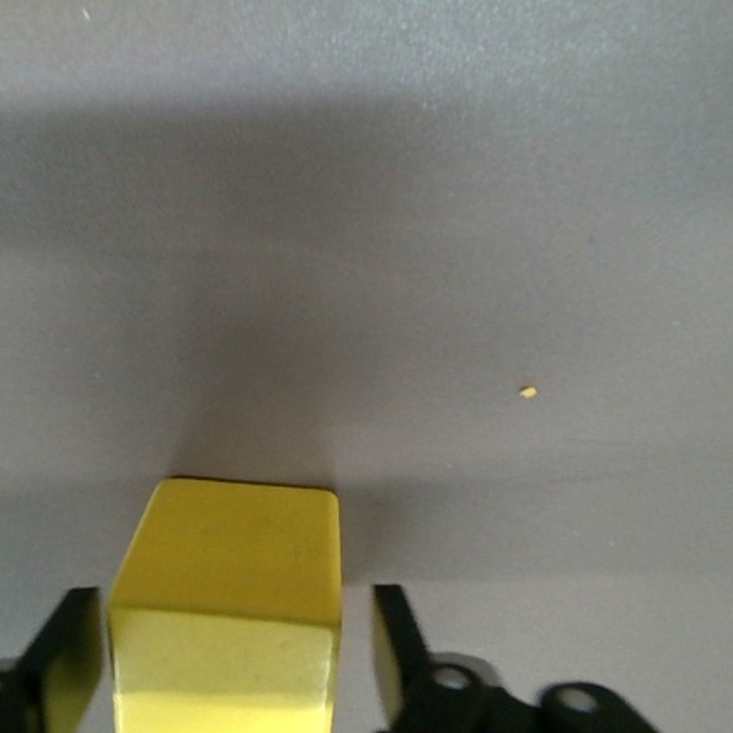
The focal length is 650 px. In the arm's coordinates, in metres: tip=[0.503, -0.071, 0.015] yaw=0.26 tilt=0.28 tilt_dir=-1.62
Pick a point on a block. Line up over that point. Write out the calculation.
Block: at (224, 642)
Spot straight below the gripper: (235, 612)
Gap right in the image: about 0.002 m
Gap up in the image: about 0.014 m (as if seen from straight overhead; perspective puts the point's pixel below the landing spot)
Image right, in the arm's axes = (cos(yaw), sin(yaw)) = (cos(0.26), sin(0.26)) = (0.966, 0.257)
Image up, in the arm's axes = (-sin(yaw), cos(yaw)) = (-0.257, 0.966)
Move = gap right * image right + gap up * image up = 0.002 * (0.966, 0.257) + 0.014 * (-0.257, 0.966) = (-0.002, 0.014) m
New position = tip + move = (0.503, -0.071) + (-0.002, 0.014) = (0.501, -0.057) m
Length of the move = sqrt((-0.002)^2 + 0.014^2) = 0.014 m
Lined up before the move (within 0.02 m)? 0.014 < 0.02, so yes
